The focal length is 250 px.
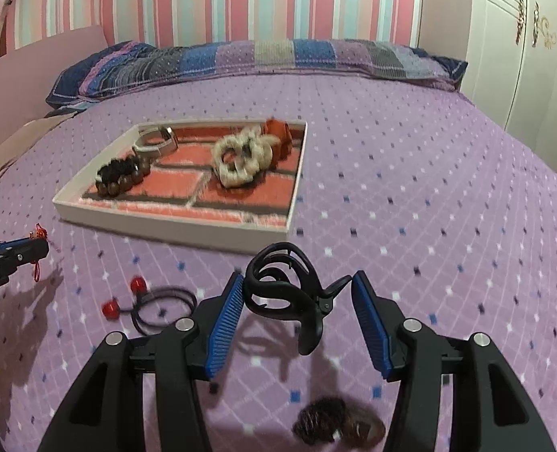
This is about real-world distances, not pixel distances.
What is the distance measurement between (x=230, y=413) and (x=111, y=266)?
0.181m

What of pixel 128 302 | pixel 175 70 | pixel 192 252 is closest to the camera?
pixel 128 302

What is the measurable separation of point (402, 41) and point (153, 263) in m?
1.824

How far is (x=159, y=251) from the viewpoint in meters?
0.228

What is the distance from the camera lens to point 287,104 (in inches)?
20.97

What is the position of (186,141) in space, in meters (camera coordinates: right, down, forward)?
(-0.165, -0.149, 0.404)

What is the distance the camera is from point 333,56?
0.832m

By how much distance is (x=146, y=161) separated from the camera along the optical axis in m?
0.331

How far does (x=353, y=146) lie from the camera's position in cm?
37.6

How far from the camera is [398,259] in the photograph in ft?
0.691

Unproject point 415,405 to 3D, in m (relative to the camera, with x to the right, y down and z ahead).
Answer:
(0.030, 0.042, 0.039)

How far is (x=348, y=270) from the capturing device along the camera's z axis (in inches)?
8.22

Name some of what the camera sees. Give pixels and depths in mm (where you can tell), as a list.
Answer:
- tray (176, 230): 220 mm
- dark brown hair tie (335, 426)

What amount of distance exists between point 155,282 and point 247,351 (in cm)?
10.5

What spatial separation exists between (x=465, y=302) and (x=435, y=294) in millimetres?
33

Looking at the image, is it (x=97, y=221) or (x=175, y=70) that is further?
(x=175, y=70)

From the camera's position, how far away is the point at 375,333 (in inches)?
2.89

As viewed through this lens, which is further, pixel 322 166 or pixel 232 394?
pixel 322 166
